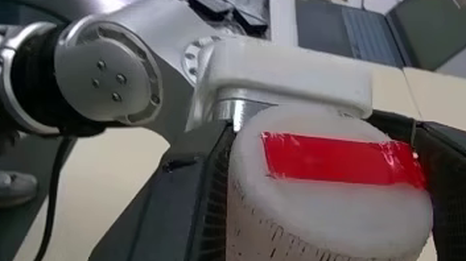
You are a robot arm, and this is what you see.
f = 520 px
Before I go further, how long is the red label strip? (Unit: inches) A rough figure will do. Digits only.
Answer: 1
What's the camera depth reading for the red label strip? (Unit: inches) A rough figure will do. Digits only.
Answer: 4
